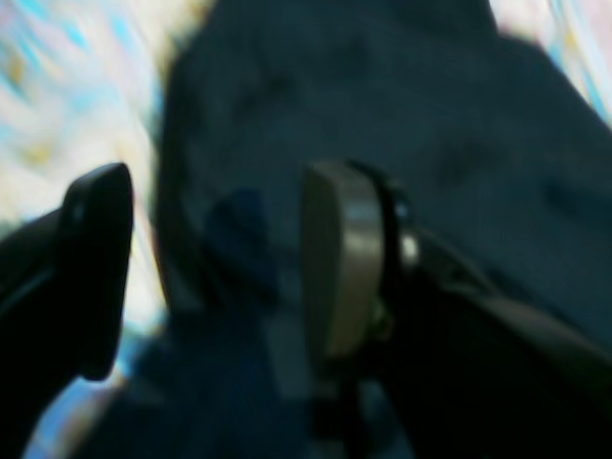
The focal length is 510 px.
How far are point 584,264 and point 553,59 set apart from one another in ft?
0.279

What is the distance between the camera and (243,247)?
0.179 m

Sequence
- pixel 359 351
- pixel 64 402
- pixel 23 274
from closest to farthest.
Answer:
1. pixel 23 274
2. pixel 359 351
3. pixel 64 402

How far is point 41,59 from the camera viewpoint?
0.569 feet

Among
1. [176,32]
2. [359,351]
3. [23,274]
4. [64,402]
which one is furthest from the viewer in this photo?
[176,32]

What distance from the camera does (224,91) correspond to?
0.620ft

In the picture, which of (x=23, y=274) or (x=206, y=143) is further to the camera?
(x=206, y=143)

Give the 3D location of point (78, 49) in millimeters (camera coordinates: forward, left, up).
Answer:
(178, 84, 67)

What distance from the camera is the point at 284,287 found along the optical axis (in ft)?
0.592

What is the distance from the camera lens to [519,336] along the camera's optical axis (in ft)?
0.225

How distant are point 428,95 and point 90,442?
0.179 metres

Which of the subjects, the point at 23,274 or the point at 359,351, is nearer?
the point at 23,274

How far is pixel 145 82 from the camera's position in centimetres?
18.1

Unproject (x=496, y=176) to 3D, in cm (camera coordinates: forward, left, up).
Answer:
(20.4, -7.1, 2.0)

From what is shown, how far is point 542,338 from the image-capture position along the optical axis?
68mm

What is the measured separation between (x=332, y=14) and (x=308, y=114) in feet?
0.140

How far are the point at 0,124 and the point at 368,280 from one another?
0.490ft

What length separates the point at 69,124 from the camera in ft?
0.564

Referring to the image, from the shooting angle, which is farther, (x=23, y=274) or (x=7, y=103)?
(x=7, y=103)

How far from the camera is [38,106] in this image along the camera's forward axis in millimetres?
170

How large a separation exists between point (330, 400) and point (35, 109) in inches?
5.75

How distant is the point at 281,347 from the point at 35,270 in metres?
0.113

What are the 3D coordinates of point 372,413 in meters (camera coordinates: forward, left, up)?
(0.178, -0.022, -0.063)
